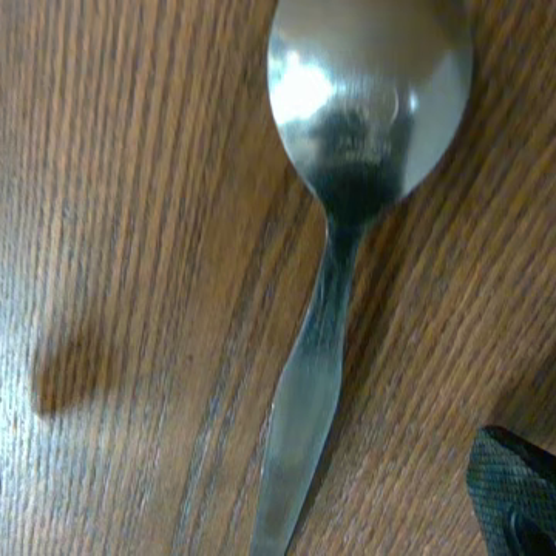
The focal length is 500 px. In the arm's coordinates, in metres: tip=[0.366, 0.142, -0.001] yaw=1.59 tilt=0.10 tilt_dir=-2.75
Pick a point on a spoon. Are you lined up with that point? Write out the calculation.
Spoon: at (369, 56)
Going straight down, the gripper lands at: (232, 428)
Error right in the picture ≈ 0.018 m
Error up in the picture ≈ 0.071 m
Picture right, in the arm's axes = (cos(yaw), sin(yaw)) = (cos(1.59), sin(1.59)) = (-0.019, 1.000)
Picture up, in the arm's axes = (-sin(yaw), cos(yaw)) = (-1.000, -0.019)
Move = error right · picture right + error up · picture up = 0.018 · (-0.019, 1.000) + 0.071 · (-1.000, -0.019) = (-0.071, 0.017) m
Goal = tip + move = (0.366, 0.142) + (-0.071, 0.017) = (0.295, 0.159) m
Length of the move = √((-0.071)² + 0.017²) = 0.073 m
Lined up (within 0.02 m)? 0.073 ≥ 0.02, so no
